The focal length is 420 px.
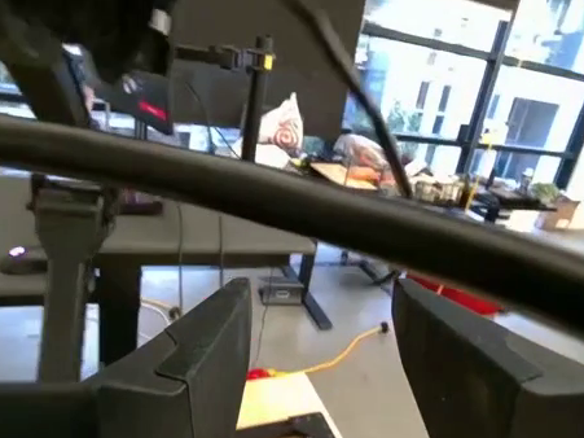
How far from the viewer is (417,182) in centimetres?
225.0

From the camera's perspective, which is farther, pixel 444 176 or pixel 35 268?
pixel 444 176

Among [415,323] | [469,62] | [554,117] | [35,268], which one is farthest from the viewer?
[554,117]

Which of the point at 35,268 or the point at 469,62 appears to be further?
the point at 469,62

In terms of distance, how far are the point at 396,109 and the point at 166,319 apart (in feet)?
8.934

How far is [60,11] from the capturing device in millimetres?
164

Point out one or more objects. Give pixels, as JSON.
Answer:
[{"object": "dark bar", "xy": [290, 202]}]

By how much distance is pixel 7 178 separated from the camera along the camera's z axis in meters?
1.118

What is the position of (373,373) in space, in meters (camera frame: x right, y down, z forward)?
(0.405, 0.769, 2.070)

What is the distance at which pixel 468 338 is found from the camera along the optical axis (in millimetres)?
71

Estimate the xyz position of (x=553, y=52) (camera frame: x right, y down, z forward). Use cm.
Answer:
(250.5, -159.5, 401.6)

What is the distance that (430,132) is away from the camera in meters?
3.963

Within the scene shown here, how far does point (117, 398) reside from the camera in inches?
1.47

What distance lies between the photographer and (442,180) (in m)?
2.330

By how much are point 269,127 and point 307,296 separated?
1222 mm

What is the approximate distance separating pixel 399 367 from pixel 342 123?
2.051 metres

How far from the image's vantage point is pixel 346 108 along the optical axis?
3.480 meters

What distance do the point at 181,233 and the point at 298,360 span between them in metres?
1.448
